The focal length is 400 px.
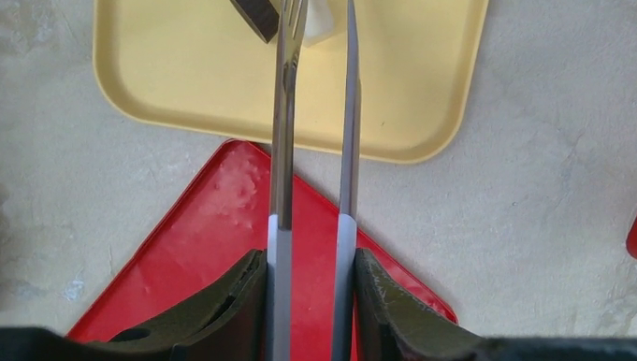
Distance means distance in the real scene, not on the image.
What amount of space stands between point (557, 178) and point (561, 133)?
1.13 inches

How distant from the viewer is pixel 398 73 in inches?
9.55

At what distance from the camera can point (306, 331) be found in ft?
0.920

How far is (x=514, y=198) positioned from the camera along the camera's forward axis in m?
0.255

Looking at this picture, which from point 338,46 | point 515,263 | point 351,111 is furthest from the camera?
point 515,263

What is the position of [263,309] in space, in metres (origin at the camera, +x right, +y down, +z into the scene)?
(-0.016, 0.038, 0.120)

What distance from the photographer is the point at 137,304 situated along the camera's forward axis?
288 millimetres

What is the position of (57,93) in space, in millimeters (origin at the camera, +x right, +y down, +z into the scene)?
(-166, -55, 262)

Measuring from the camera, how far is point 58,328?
11.66 inches

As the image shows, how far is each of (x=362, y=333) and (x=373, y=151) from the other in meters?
0.161

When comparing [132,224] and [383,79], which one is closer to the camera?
[383,79]

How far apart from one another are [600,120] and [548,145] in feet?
0.112

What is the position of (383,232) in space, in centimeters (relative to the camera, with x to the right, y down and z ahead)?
(4.3, 3.5, 26.5)

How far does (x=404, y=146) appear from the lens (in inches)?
9.88

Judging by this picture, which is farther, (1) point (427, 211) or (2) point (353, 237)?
(1) point (427, 211)

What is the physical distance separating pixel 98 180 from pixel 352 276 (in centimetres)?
21.7

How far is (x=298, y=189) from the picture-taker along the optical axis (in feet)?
0.858

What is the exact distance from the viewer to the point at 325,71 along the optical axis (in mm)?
246

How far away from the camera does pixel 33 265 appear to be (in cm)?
28.7

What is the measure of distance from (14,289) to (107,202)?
0.329 feet

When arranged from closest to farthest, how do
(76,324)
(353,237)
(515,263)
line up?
1. (353,237)
2. (515,263)
3. (76,324)

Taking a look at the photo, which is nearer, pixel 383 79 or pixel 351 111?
pixel 351 111

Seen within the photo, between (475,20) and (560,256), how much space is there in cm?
16.3
